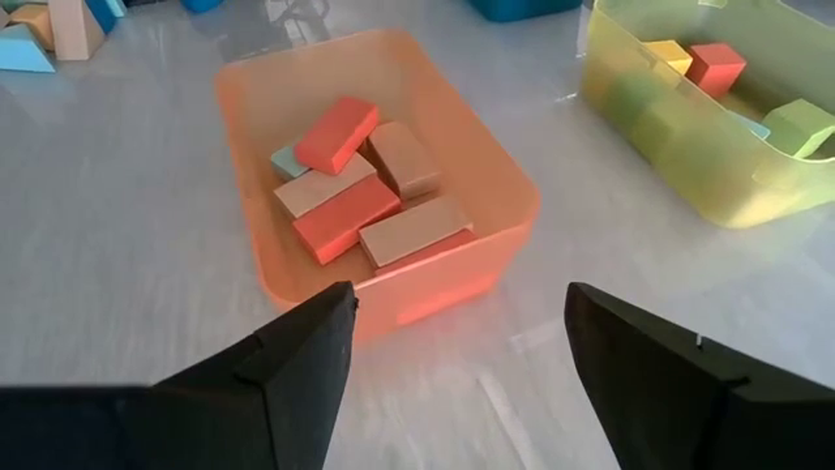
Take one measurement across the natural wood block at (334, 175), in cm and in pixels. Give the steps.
Physical size ≈ 5.8 cm
Endpoints: (283, 205), (363, 159)
Size in the image = sqrt((363 - 283)^2 + (205 - 159)^2) = 92 px
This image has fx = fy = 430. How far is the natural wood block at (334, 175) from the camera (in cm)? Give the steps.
Distance = focal length * physical size / size in the image = 430 * 5.8 / 92 = 27.1 cm
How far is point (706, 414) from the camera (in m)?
0.061
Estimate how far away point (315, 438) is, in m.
0.078
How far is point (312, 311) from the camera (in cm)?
8.7
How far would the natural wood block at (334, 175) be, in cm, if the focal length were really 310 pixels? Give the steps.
Distance = focal length * physical size / size in the image = 310 * 5.8 / 92 = 19.5 cm
